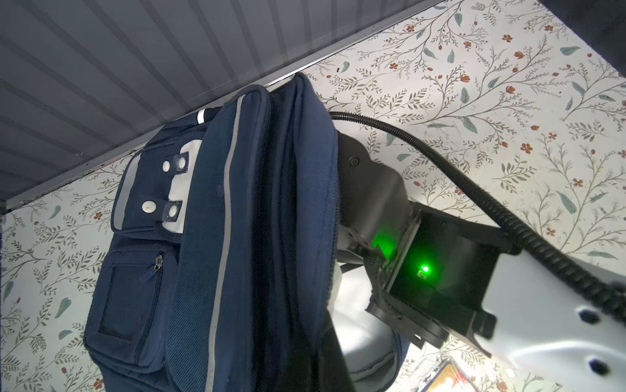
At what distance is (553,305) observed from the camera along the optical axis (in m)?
0.087

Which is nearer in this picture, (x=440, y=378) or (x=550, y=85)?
(x=440, y=378)

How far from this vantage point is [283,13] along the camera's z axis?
38.2 centimetres

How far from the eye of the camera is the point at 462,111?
37.8 centimetres

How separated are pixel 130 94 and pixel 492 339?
1.793ft

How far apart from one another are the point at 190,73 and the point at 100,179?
260 mm

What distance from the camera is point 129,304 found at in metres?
0.291

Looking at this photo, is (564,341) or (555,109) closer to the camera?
(564,341)

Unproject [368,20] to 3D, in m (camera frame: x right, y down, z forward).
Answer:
(0.118, -0.346, 0.464)

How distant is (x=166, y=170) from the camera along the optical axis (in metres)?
0.346

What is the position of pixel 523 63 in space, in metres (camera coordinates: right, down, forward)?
(0.376, -0.221, 0.390)

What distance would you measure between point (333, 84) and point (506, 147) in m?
0.308

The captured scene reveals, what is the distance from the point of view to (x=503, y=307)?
0.328ft

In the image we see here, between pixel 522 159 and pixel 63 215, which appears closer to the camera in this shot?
pixel 522 159

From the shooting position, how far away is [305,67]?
0.442 meters

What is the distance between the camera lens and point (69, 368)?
1.097ft

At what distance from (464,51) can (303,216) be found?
1.648 ft
